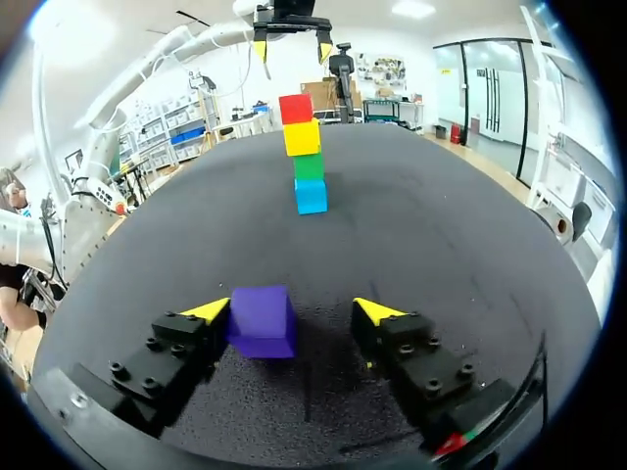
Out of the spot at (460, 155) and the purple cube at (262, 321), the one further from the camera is the spot at (460, 155).
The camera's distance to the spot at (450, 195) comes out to 0.21 meters.
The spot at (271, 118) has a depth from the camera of 3.84 meters.
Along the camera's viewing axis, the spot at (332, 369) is 0.09 meters out.
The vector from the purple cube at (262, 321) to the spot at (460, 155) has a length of 3.92 meters.
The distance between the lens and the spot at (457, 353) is 0.07 meters.
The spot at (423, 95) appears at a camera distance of 3.35 meters.
